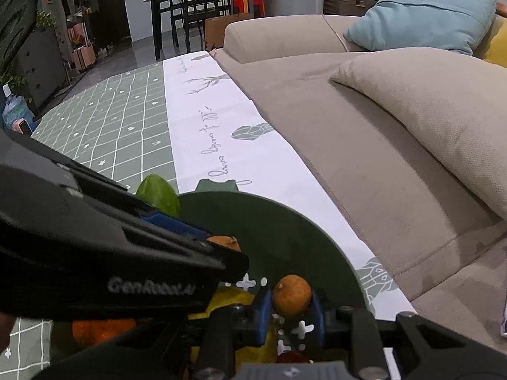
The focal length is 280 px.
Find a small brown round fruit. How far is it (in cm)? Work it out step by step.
Position in the image: (291, 296)
Opposite edges: (276, 311), (306, 281)
Apparent size = sqrt((306 - 276)^2 + (311 - 281)^2) = 42 px
Actual size: about 2.2 cm
Distance = focal length * actual size / apparent size = 280 * 2.2 / 42 = 14.7 cm
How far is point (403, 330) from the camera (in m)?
0.078
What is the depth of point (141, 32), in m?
3.136
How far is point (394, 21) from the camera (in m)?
0.617
